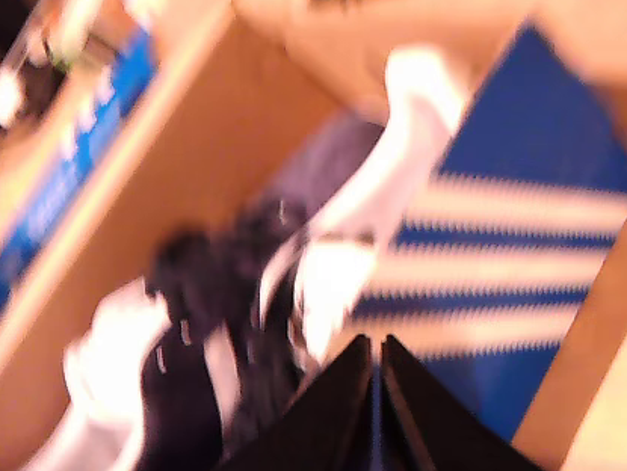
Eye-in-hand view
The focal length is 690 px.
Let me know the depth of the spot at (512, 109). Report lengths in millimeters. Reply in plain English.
Looking through the camera, the spot at (512, 109) is about 216 mm away.
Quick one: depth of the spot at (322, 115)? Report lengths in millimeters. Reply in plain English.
The distance between the lens and the spot at (322, 115) is 400 mm.
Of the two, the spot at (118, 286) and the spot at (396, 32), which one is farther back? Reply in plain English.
Of the pair the spot at (118, 286) and the spot at (396, 32), the one farther out is the spot at (118, 286).
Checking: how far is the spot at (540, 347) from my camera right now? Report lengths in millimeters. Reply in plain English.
In this image, the depth of the spot at (540, 347) is roughly 263 mm.
